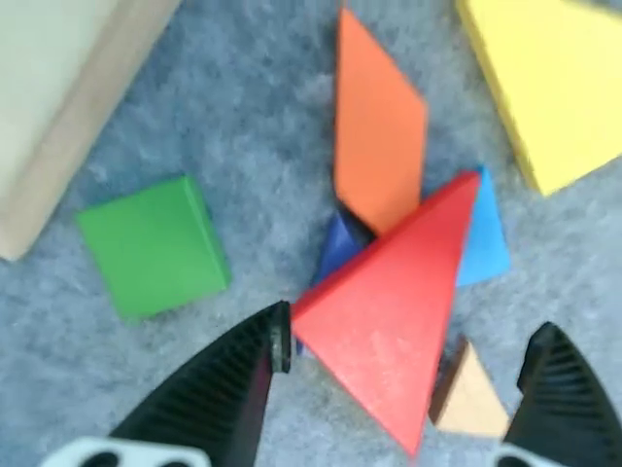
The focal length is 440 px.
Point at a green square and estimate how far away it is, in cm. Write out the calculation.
Position in the image: (153, 244)
Edge pixels: (133, 192), (175, 307)
Size in pixels = sqrt((175 - 133)^2 + (307 - 192)^2) = 122 px
True size: about 3.6 cm
Distance = focal length * true size / size in pixels = 440 * 3.6 / 122 = 13.0 cm
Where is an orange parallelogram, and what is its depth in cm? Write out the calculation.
Position in the image: (377, 146)
Edge pixels: (378, 235), (382, 48)
Size in pixels = sqrt((382 - 378)^2 + (235 - 48)^2) = 187 px
True size: about 5.2 cm
Distance = focal length * true size / size in pixels = 440 * 5.2 / 187 = 12.2 cm
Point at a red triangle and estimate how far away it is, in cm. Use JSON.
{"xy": [394, 311], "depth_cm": 13.0}
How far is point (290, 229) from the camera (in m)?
0.14
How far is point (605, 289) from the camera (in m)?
0.15
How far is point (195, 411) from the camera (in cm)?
8.3
